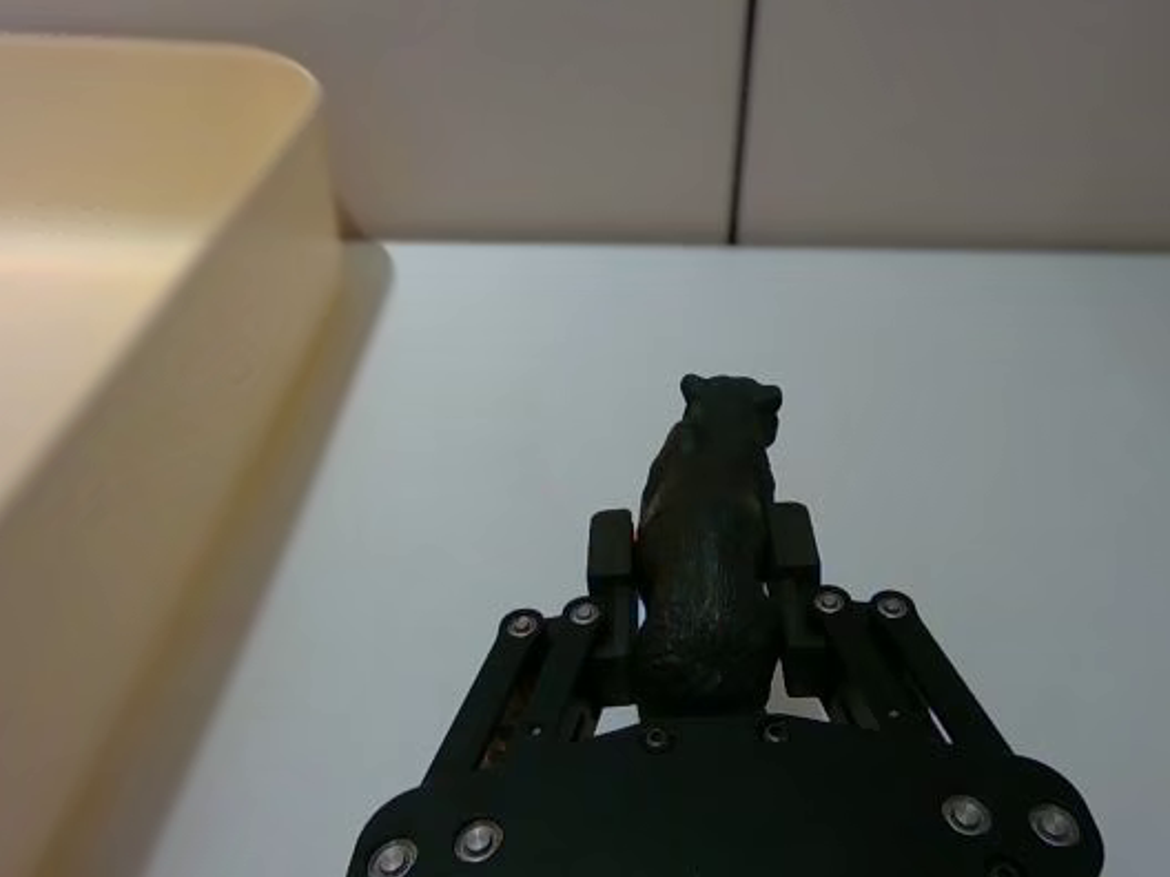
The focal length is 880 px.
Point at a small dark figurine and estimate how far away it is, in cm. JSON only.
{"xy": [710, 638], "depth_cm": 14.4}
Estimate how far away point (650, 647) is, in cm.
14.4
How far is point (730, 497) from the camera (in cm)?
16.2
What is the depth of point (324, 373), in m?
0.30
